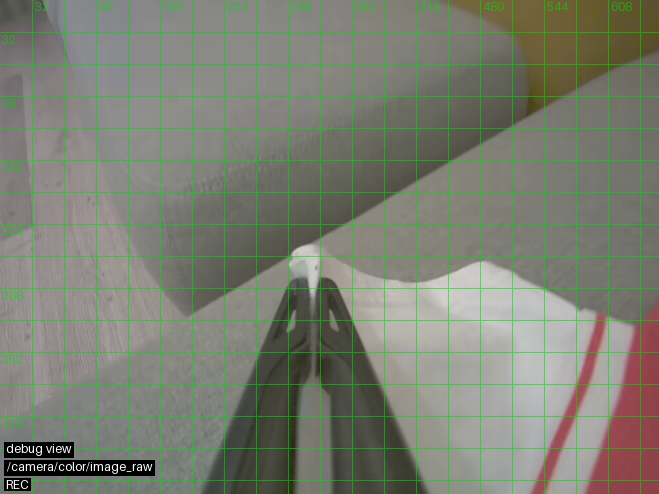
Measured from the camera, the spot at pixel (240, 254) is 34.7 cm away.
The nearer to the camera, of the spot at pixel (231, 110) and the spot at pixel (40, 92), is the spot at pixel (231, 110).
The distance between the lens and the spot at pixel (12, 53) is 158.0 cm.
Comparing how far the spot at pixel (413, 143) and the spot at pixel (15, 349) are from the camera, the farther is the spot at pixel (15, 349).
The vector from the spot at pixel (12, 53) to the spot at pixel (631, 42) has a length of 241.6 cm.
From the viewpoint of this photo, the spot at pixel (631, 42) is 46.0 cm away.
